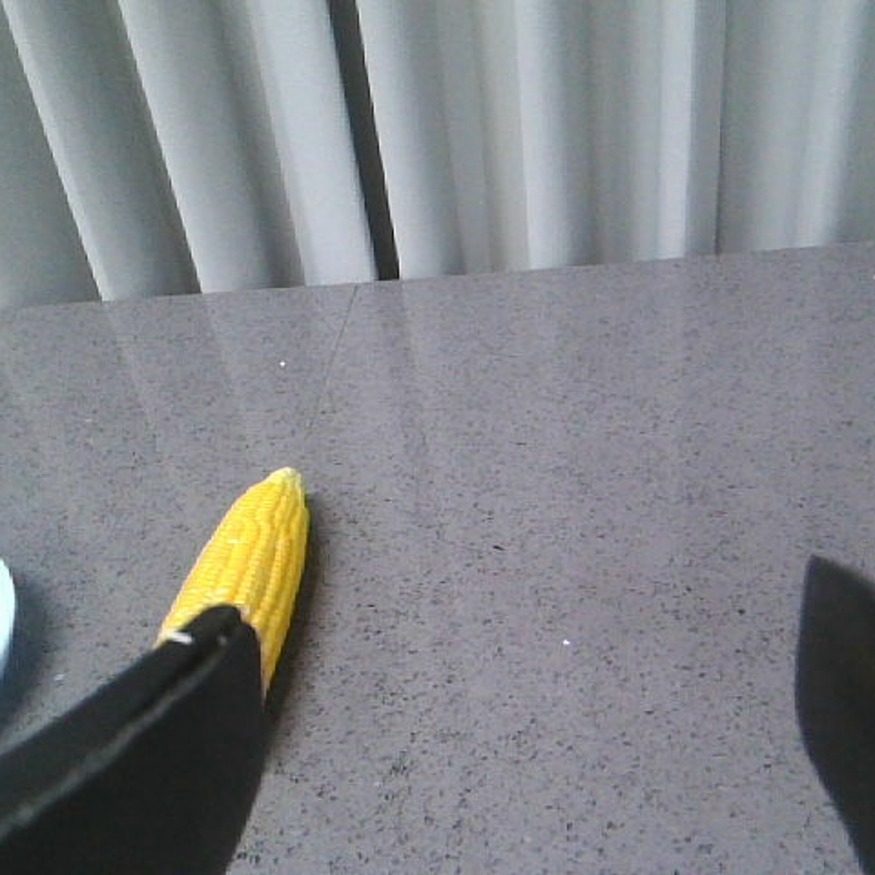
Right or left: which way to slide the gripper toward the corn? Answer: Going by the photo, left.
